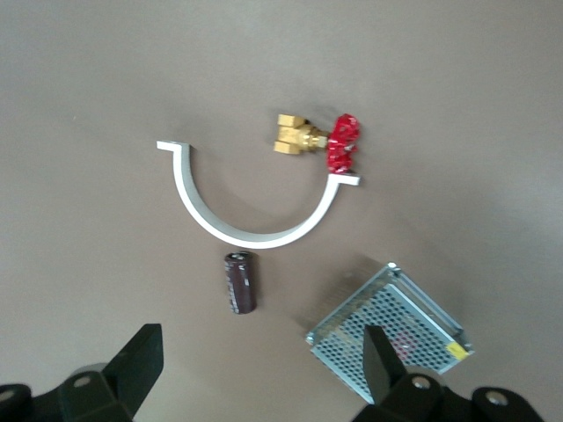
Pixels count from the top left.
1. Counting objects from the left edge of the photo, would the red-handled valve be counted before the dark brown electrolytic capacitor?
A) yes B) no
B) no
2. Suppose I rotate this shot 90° clockwise to make it portrait. Will the dark brown electrolytic capacitor sit lower or higher in the frame than the red-handled valve?
A) lower B) higher
B) higher
3. If objects in the photo were listed from top to bottom, which of the dark brown electrolytic capacitor or the red-handled valve would come earlier?
A) the red-handled valve B) the dark brown electrolytic capacitor
A) the red-handled valve
